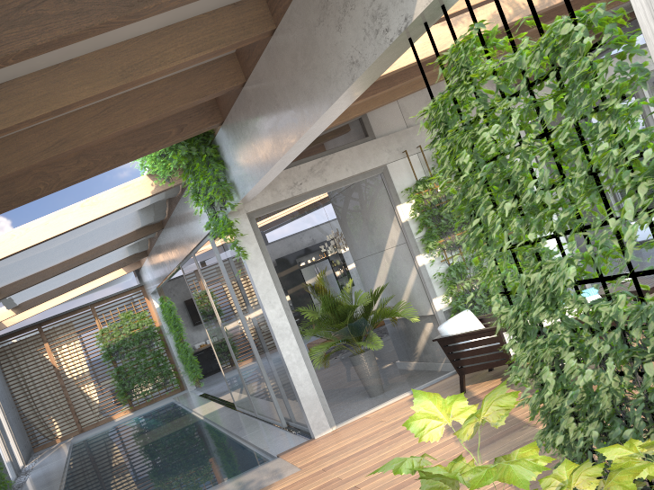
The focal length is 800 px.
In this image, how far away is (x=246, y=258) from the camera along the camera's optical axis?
853cm

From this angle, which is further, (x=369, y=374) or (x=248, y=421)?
(x=248, y=421)

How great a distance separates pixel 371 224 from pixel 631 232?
6.71 metres

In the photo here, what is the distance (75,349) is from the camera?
21232 millimetres

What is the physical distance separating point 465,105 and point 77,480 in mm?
11586

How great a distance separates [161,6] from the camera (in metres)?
4.21

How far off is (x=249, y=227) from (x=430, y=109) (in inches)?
209

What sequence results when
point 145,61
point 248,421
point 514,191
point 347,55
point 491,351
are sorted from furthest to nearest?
point 248,421 → point 491,351 → point 145,61 → point 347,55 → point 514,191

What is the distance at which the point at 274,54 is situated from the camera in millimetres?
5666

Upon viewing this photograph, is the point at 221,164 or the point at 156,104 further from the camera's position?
the point at 221,164

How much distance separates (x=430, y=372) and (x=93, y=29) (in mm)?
6439

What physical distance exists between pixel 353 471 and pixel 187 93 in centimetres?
351

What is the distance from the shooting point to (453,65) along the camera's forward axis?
3648mm

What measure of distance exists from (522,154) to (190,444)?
33.6 feet

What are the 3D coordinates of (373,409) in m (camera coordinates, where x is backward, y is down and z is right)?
(-9.16, 1.91, 0.54)

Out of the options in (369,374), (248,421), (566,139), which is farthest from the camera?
(248,421)

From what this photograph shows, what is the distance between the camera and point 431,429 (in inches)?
62.0

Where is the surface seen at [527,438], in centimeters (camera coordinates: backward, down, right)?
(-599, 147, 153)

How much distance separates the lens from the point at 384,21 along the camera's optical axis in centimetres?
401

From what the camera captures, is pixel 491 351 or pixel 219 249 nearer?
pixel 491 351

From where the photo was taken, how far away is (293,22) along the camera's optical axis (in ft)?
16.8

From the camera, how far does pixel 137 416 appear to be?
2020cm

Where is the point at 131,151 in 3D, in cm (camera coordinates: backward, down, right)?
(-743, -86, -179)
